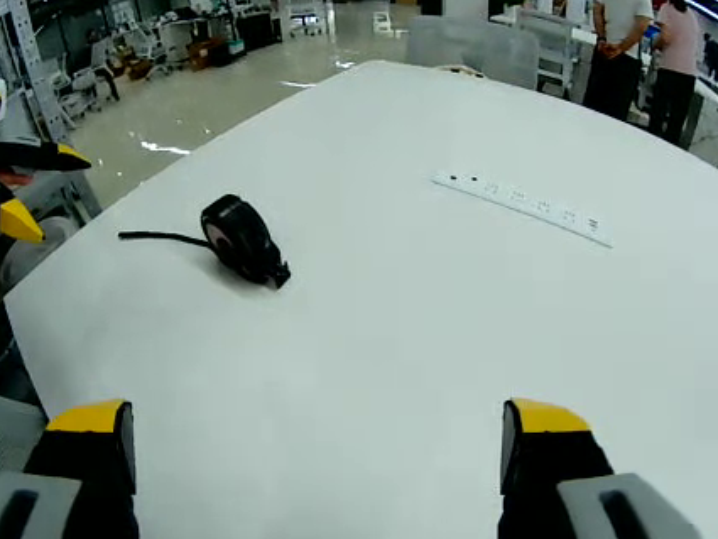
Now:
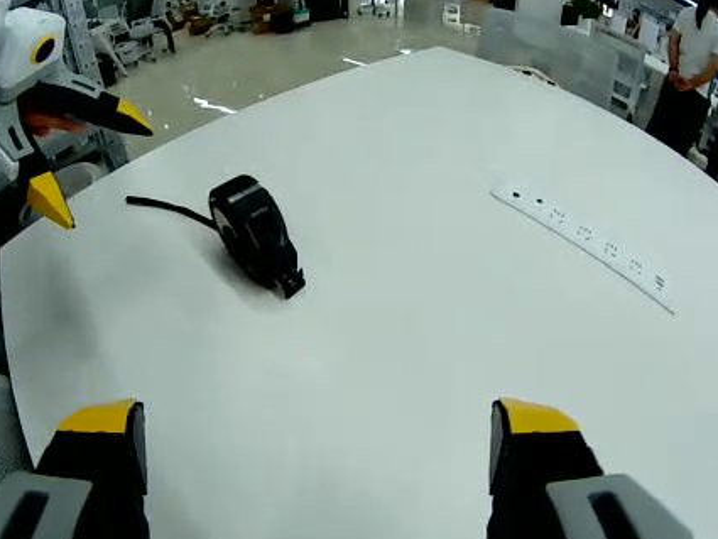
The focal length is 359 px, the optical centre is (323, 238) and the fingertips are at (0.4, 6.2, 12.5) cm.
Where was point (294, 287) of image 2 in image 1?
[283, 277]
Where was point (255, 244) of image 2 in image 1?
[248, 248]
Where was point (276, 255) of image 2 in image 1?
[264, 255]
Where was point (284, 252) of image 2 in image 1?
[270, 252]
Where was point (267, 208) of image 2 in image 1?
[252, 217]
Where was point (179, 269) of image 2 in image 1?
[181, 283]
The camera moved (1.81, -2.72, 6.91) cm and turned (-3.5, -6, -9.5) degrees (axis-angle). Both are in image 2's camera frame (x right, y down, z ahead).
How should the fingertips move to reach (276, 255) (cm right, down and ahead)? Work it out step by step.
Match in image 1: (264, 255)
Lens distortion: small
Corrected for the turn = (264, 255) rotated by (3.5, 6, 9.5) degrees = (302, 226)
Disparity in y = 226 − 255 = -29 px
Pixels from centre = 226 − 238 = -12 px
Depth = (focal length × move down − pixels from centre × move ahead) / disparity = (359 × (-2.72) − (-12) × 6.91) / (-29) = (-976.48 − (-82.92)) / (-29) = -893.56 / (-29) = 30.8 cm
Right of the camera = (x − centre x) × depth / focal length = (276 − 323) × 30.8 / 359 = -4.0 cm
Down from the camera = (y − centre y) × depth / focal length = (255 − 238) × 30.8 / 359 = 1.5 cm
From the fingertips = (right, down, depth) − fingertips = (-4.0, 1.5, 30.8) − (0.4, 6.2, 12.5) = (-4.4, -4.7, 18.3) cm
If I closed now, would that point be between the fingertips? no
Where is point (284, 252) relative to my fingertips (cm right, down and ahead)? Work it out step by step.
Match in image 1: (270, 252)
Lens distortion: small
Corrected for the turn = (270, 252) rotated by (3.5, 6, 9.5) degrees = (308, 224)
Disparity in y = 224 − 252 = -28 px
Pixels from centre = 224 − 238 = -14 px
Depth = (focal length × move down − pixels from centre × move ahead) / disparity = (359 × (-2.72) − (-14) × 6.91) / (-28) = (-976.48 − (-96.74)) / (-28) = -879.74 / (-28) = 31.4 cm
Right of the camera = (x − centre x) × depth / focal length = (284 − 323) × 31.4 / 359 = -3.4 cm
Down from the camera = (y − centre y) × depth / focal length = (252 − 238) × 31.4 / 359 = 1.2 cm
From the fingertips = (right, down, depth) − fingertips = (-3.4, 1.2, 31.4) − (0.4, 6.2, 12.5) = (-3.8, -5.0, 18.9) cm
If I closed now, would that point be between the fingertips? no
